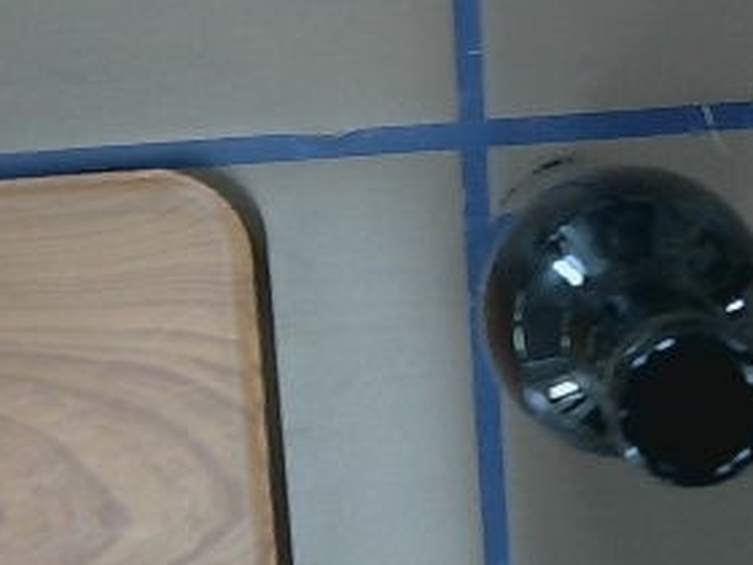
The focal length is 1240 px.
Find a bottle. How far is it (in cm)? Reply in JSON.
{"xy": [611, 262], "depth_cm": 28.9}
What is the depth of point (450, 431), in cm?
46.5
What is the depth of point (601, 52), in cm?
44.6
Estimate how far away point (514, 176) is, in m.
0.452
